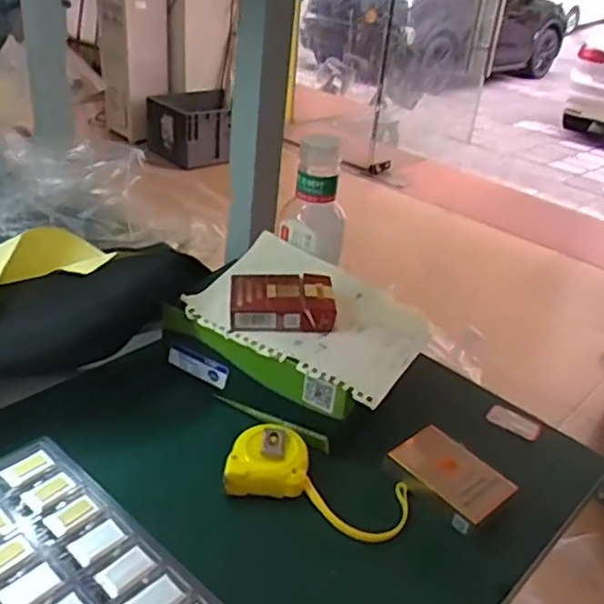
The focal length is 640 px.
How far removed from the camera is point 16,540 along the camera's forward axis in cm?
37.5

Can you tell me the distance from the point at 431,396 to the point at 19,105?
71.7 centimetres

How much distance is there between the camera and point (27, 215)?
0.779 metres

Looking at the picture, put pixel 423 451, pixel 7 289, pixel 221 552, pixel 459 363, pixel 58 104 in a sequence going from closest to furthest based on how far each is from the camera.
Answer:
pixel 221 552 → pixel 423 451 → pixel 7 289 → pixel 58 104 → pixel 459 363

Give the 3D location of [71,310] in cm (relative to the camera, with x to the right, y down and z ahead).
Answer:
(-21.7, 0.8, 60.7)

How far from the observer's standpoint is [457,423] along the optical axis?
2.004 ft

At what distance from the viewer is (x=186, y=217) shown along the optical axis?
4.742ft

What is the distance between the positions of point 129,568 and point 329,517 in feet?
0.538

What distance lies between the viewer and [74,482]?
1.350 feet

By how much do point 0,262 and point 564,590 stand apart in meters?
1.007

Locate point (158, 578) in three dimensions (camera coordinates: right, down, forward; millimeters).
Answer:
(-81, 156, 362)

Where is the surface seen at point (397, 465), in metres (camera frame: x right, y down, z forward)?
(0.077, 0.131, 0.516)

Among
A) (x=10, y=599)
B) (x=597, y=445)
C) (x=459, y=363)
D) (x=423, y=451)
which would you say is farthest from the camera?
(x=597, y=445)

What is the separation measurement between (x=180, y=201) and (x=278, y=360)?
38.96 inches

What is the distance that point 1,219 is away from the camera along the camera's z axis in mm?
786

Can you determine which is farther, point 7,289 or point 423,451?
point 7,289

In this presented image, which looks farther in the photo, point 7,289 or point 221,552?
point 7,289

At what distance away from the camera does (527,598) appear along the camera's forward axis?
104.8 centimetres

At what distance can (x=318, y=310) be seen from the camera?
543 mm

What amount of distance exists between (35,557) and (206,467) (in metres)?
0.157

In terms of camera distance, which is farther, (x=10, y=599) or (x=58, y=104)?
(x=58, y=104)

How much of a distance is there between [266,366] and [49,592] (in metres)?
0.237

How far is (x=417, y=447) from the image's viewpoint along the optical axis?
1.726ft
